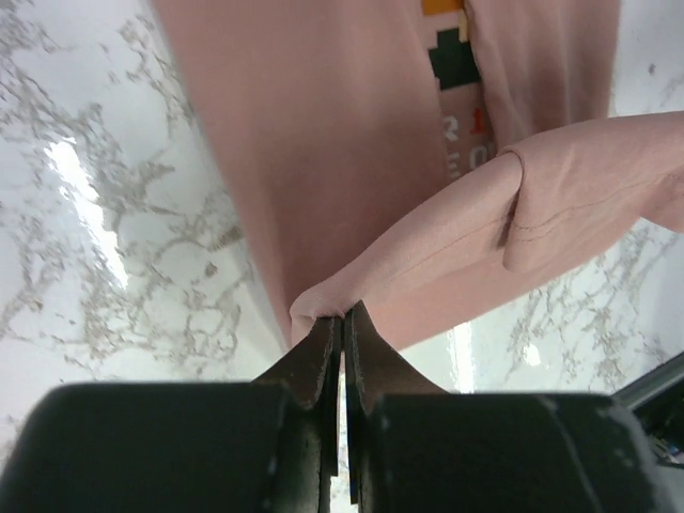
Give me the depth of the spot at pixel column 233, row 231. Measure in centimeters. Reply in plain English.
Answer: From the lens, the spot at pixel column 233, row 231 is about 20.2 cm away.
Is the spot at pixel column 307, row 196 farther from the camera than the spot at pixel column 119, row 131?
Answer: Yes.
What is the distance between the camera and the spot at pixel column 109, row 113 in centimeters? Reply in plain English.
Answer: The distance from the camera to the spot at pixel column 109, row 113 is 16.4 cm.
